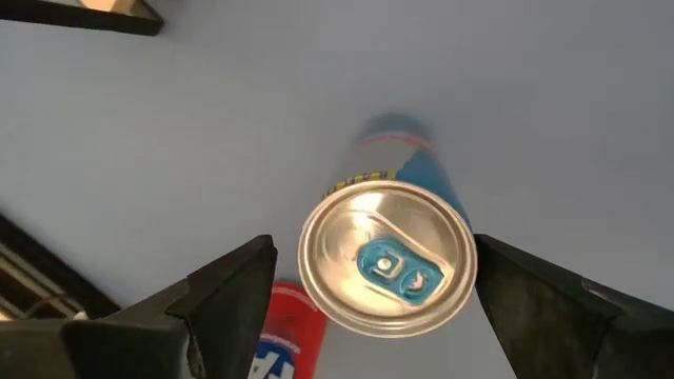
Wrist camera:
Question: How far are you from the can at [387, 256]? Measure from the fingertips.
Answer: 0.9 cm

